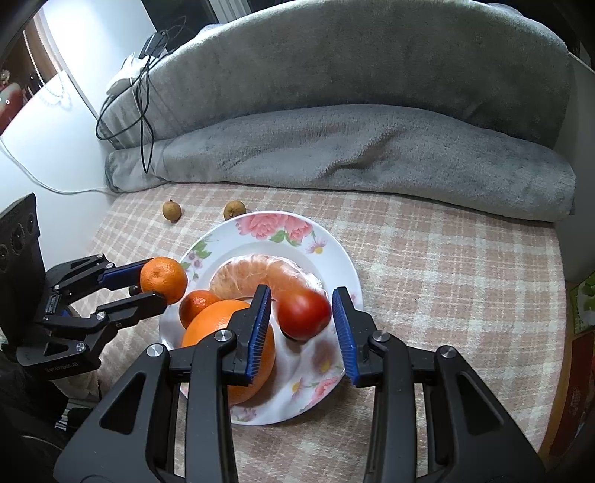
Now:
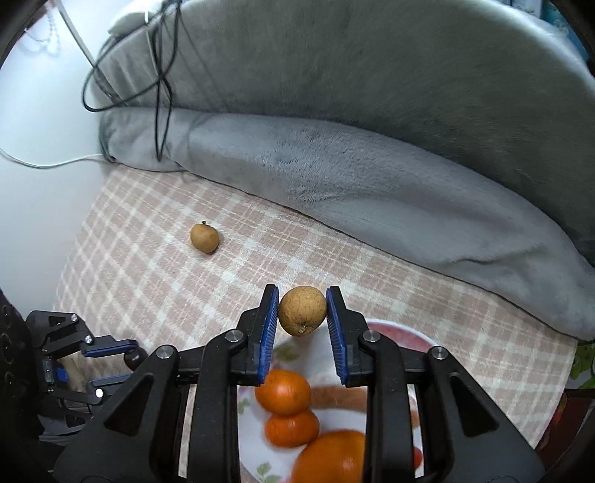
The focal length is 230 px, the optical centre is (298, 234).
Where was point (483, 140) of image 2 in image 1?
[310, 82]
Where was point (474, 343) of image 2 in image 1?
[378, 236]
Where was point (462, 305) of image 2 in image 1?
[357, 208]
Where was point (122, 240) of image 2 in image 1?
[121, 236]
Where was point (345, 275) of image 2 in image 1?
[255, 208]
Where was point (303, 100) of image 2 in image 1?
[218, 111]
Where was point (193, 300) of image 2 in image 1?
[162, 252]
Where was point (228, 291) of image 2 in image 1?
[183, 239]
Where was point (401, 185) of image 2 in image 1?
[273, 135]
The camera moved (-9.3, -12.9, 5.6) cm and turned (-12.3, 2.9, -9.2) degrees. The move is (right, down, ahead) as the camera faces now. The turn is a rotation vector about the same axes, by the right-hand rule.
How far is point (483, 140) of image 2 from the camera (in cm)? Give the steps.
Match in image 1: (310, 82)
Lens distortion: too large to triangulate
Estimated depth ≈ 10.7 cm
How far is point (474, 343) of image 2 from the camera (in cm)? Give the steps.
Match in image 1: (378, 236)
Lens distortion: too large to triangulate
Estimated depth ≈ 14.4 cm
